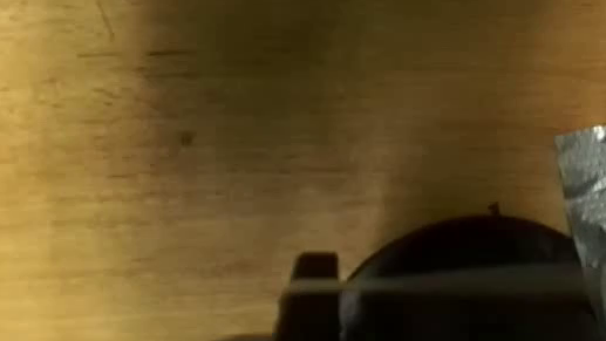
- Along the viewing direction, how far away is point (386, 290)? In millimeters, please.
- About 253 mm.
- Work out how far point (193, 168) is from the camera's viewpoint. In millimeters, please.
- The depth is 251 mm.
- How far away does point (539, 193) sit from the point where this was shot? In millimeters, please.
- I'd say 255 mm.
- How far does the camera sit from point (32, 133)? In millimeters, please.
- 247 mm from the camera.
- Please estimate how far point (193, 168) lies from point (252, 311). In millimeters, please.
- It's about 48 mm.
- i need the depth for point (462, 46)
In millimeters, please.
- The camera is 243 mm from point (462, 46).
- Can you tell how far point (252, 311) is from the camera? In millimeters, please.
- Point (252, 311) sits about 264 mm away.
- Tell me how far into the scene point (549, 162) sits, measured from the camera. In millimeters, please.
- 252 mm or so.
